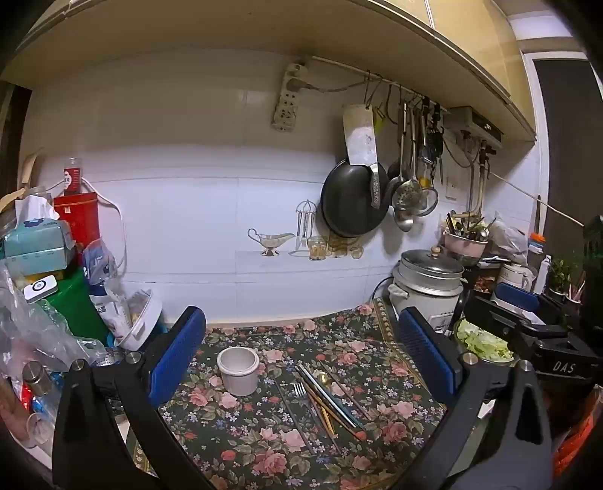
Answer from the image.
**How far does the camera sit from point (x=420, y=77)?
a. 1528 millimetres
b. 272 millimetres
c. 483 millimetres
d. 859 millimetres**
c. 483 millimetres

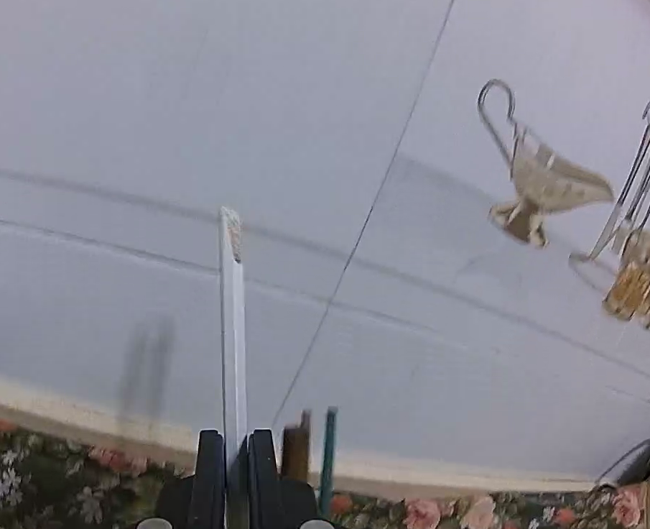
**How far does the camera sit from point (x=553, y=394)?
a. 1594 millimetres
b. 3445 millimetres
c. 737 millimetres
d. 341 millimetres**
d. 341 millimetres

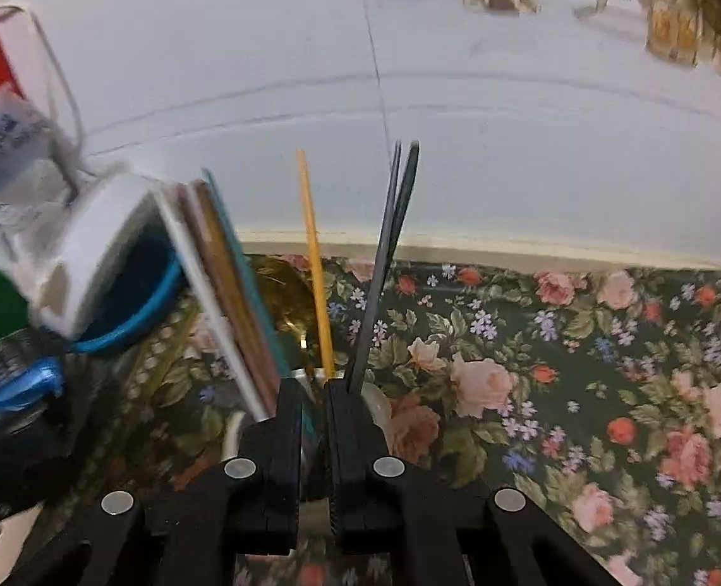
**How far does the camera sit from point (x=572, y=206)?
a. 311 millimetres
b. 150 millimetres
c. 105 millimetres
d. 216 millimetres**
a. 311 millimetres

